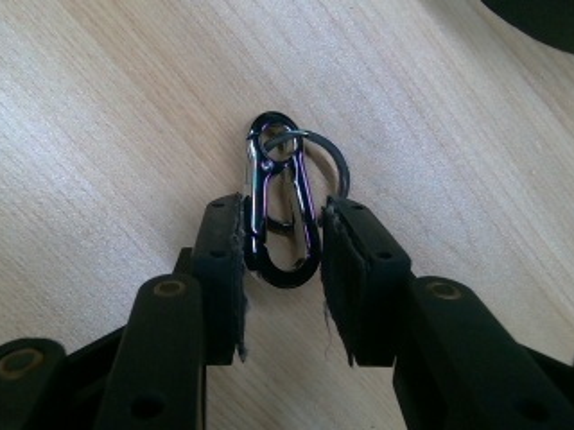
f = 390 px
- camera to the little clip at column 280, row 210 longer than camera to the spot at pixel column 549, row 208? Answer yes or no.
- No.
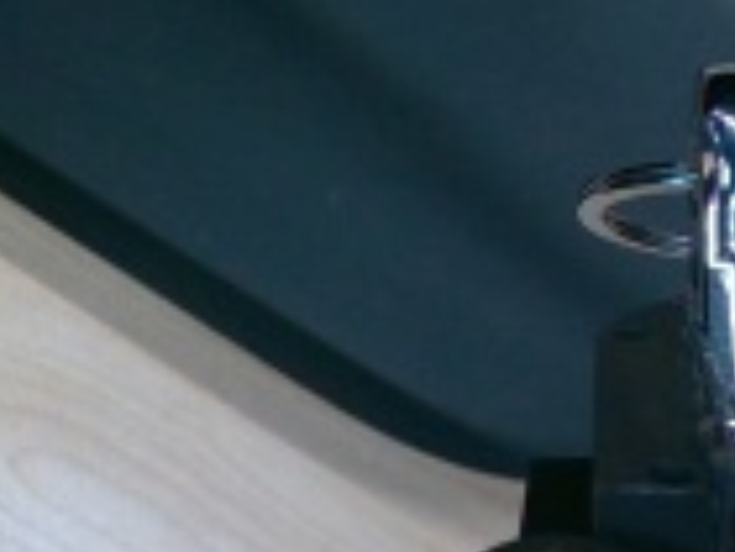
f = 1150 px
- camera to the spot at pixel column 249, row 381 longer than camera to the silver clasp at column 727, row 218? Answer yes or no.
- Yes.
